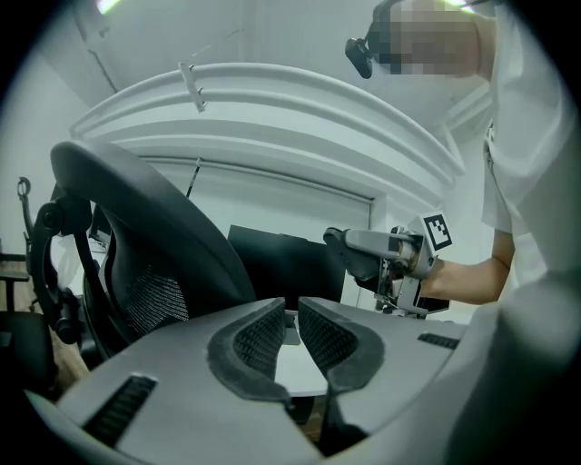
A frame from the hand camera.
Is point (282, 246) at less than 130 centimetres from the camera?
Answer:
Yes
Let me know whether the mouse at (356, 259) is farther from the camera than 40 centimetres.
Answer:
No
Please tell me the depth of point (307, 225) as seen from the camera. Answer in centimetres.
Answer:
The distance from the camera to point (307, 225) is 120.6 centimetres.
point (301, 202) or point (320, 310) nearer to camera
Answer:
Between point (301, 202) and point (320, 310), the one closer to the camera is point (320, 310).
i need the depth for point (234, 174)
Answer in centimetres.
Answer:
The distance from the camera to point (234, 174) is 117.8 centimetres.
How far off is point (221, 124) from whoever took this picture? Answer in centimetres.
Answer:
Point (221, 124) has a depth from the camera of 92.2 centimetres.
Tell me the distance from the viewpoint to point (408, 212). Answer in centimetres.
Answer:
Relative to the camera, point (408, 212) sits at a depth of 122.0 centimetres.
